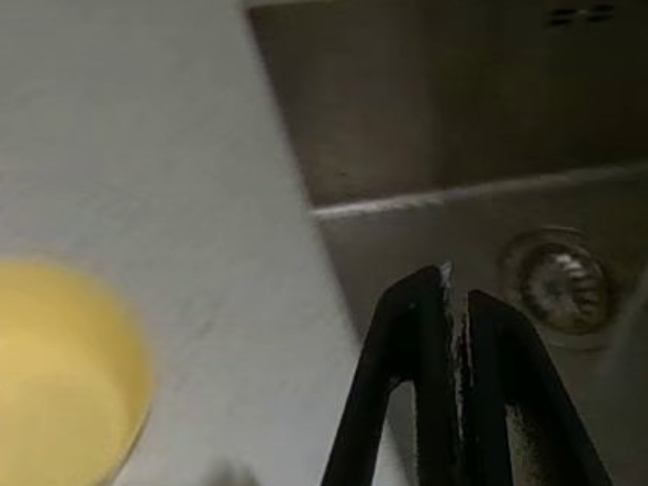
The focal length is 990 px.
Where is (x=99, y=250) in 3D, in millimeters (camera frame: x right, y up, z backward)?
(-111, -5, -495)

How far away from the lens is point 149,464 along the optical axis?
42.7 centimetres

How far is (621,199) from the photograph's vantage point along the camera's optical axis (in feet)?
2.860

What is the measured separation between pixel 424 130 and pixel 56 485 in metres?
0.456

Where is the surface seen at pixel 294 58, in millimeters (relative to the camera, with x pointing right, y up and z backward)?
(-20, 124, -689)

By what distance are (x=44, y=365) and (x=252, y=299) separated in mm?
104

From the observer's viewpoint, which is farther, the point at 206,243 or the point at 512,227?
the point at 512,227

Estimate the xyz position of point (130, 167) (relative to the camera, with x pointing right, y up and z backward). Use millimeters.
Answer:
(-102, 39, -532)

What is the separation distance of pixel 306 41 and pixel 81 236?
0.826 feet

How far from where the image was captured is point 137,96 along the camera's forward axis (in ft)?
1.854

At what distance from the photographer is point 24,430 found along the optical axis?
1.398 feet

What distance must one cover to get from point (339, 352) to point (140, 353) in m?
0.102

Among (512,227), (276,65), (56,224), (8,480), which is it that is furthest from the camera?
(512,227)

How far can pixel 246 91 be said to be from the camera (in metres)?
0.579

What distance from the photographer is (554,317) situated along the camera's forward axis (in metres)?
0.785

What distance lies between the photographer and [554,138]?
0.825 meters

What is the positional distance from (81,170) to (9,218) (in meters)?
0.047

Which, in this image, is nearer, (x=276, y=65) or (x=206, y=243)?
(x=206, y=243)

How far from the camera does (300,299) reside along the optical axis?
49.1 centimetres

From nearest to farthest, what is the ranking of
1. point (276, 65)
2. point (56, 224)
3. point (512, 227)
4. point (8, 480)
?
point (8, 480) < point (56, 224) < point (276, 65) < point (512, 227)

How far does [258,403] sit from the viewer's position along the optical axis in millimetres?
451

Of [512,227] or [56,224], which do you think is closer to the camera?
[56,224]

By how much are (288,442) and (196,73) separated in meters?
0.241
